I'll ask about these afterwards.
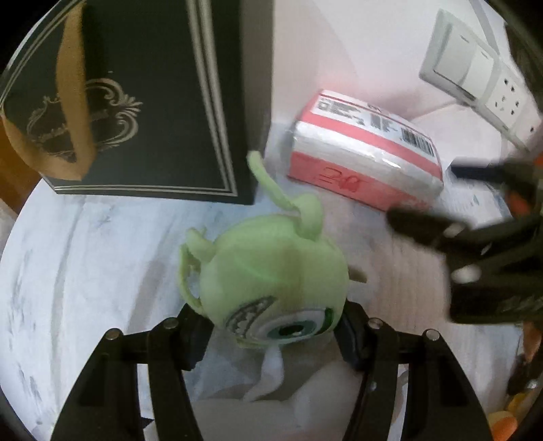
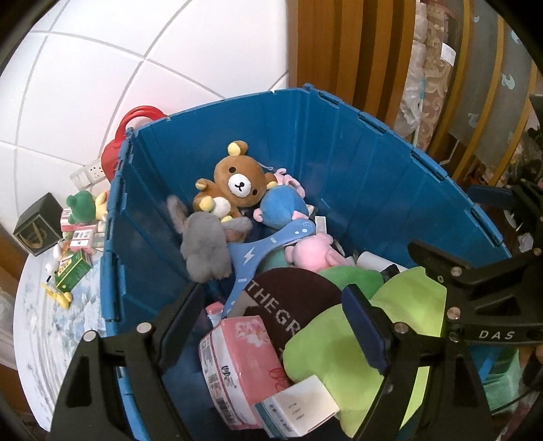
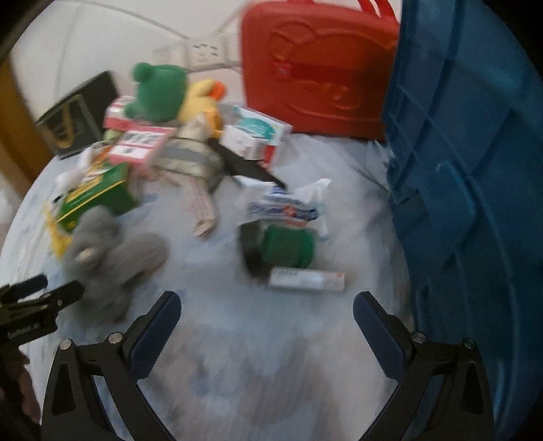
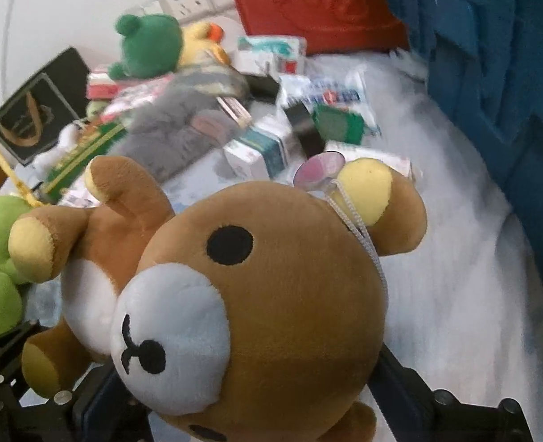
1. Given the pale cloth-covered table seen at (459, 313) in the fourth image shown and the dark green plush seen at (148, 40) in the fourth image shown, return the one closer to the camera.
the pale cloth-covered table
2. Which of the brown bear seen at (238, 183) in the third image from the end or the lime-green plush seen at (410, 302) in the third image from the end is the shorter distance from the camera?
the lime-green plush
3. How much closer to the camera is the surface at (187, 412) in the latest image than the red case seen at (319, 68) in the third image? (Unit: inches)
5.5 inches
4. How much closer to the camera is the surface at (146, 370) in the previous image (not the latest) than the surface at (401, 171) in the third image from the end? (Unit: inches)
7.5 inches
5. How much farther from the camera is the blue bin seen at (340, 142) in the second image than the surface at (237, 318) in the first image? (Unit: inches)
11.1 inches
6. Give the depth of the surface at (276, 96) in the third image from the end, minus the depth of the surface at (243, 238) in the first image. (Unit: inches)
12.3 inches
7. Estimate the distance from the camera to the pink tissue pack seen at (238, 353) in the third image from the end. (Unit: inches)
6.1 inches
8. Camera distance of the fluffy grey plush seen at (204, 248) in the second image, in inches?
12.6 inches
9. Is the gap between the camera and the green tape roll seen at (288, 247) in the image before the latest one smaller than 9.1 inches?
yes
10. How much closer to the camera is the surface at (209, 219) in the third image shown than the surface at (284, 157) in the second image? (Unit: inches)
10.9 inches
